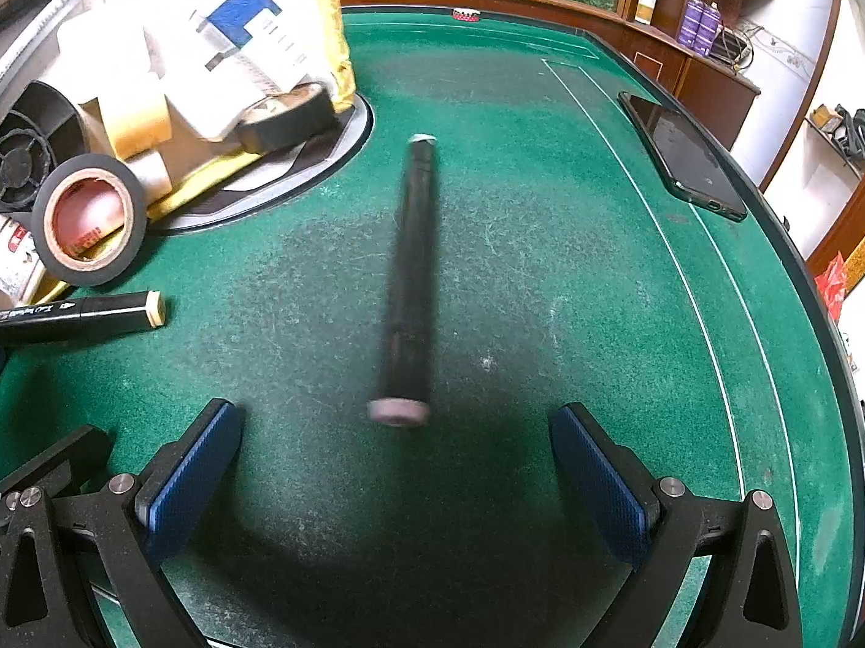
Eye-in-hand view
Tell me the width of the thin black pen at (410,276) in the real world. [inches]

0.8 in

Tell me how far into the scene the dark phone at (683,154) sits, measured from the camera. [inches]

8.4 in

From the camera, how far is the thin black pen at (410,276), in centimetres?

14.7 cm

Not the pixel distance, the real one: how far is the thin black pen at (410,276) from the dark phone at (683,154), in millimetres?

249 mm

